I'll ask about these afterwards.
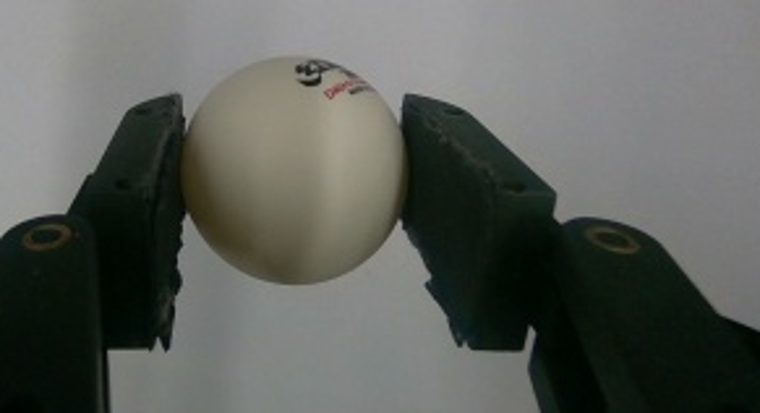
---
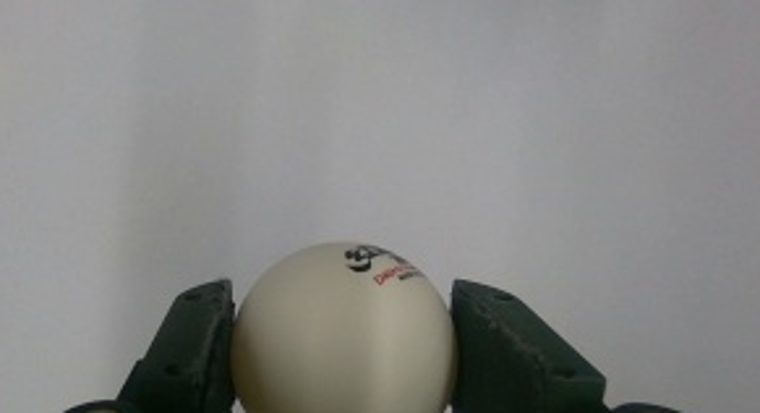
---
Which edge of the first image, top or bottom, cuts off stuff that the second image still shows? Top
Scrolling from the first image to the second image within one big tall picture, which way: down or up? Up
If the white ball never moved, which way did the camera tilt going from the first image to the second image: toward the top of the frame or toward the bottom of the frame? Toward the top of the frame
